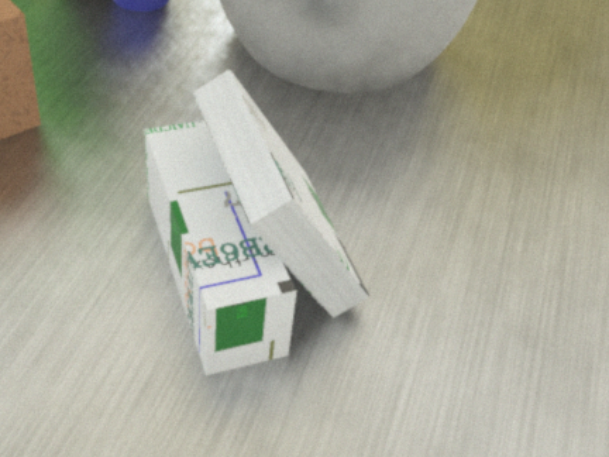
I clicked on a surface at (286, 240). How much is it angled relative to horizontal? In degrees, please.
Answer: 90
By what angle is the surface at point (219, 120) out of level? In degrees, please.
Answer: 31
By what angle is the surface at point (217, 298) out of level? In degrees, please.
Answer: 0
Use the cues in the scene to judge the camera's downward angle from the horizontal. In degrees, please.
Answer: 45
